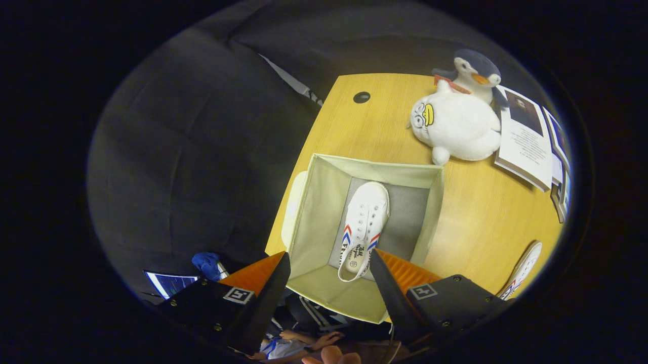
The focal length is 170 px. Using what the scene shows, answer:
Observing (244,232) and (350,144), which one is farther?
(244,232)

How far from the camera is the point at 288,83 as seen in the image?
0.689ft

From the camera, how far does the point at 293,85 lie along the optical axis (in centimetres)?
21.7

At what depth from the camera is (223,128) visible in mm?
148

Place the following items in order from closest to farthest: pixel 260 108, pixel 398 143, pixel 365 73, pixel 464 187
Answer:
1. pixel 464 187
2. pixel 398 143
3. pixel 365 73
4. pixel 260 108

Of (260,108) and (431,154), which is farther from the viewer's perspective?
(260,108)

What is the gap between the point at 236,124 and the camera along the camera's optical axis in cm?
15.7

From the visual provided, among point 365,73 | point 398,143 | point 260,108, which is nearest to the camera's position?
point 398,143

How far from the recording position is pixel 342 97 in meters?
0.129

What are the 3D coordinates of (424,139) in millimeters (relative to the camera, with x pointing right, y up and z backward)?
(51, 30, -74)

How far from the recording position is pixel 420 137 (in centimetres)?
7.7

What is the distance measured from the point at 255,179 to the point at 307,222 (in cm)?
16.2

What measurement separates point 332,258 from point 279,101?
0.706ft

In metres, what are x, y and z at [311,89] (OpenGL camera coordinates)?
(-0.028, 0.189, -0.228)

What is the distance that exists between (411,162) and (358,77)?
11.3 cm

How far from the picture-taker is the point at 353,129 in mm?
116

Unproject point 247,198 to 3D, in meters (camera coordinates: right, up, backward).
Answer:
(-0.111, -0.015, -0.211)

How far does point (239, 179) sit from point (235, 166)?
21 mm

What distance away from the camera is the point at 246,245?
0.232 m

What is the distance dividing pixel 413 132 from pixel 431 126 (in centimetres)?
2.8

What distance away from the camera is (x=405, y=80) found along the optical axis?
9.6 cm

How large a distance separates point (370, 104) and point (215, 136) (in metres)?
0.162

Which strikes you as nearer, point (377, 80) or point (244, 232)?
point (377, 80)
